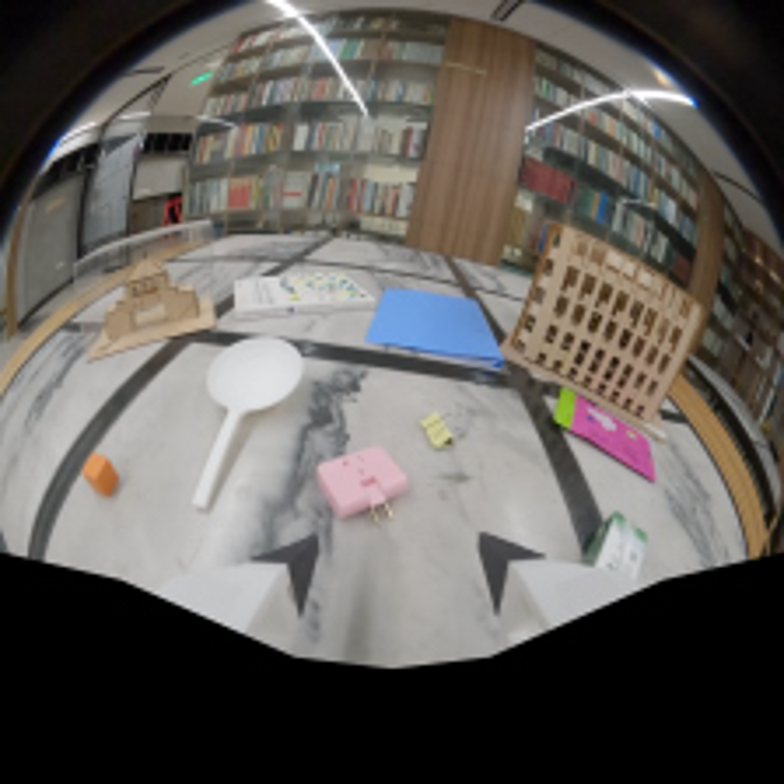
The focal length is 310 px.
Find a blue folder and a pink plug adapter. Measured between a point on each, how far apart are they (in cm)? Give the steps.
Blue folder: at (435, 327), depth ≈ 56.6 cm
Pink plug adapter: at (362, 477), depth ≈ 24.3 cm
Difference in the image plane ≈ 22.2 cm
Depth difference = 56.6 − 24.3 = 32.3 cm
Distance = √(difference in the image plane² + depth difference²) = √(22.2² + 32.3²) = 39.2 cm
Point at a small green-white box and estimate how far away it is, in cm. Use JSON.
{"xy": [617, 540], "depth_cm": 18.9}
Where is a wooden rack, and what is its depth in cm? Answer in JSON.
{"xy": [603, 323], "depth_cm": 41.6}
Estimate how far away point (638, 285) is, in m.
0.363
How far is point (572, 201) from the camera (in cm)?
165.8
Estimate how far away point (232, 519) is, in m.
0.210
